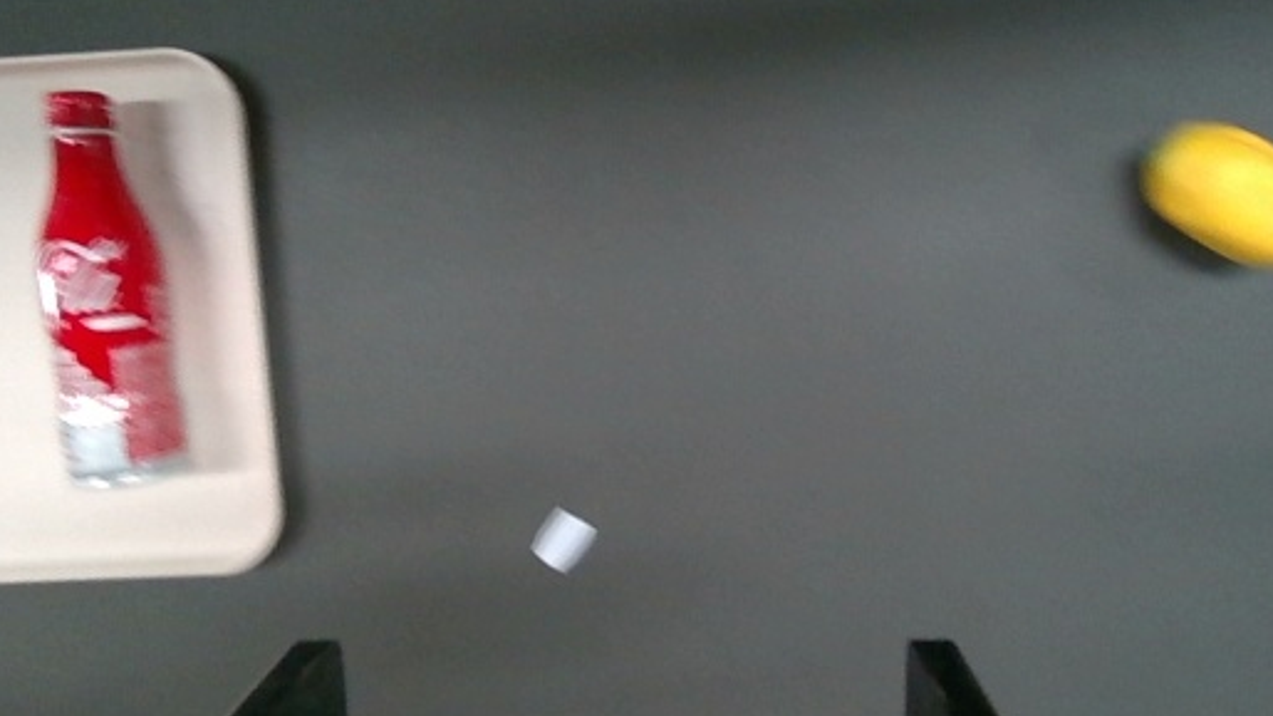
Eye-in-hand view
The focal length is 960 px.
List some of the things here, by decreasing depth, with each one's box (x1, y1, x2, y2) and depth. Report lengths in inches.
1. small white cube: [532, 508, 597, 572]; 19.7 in
2. red bottle: [37, 92, 186, 486]; 17.9 in

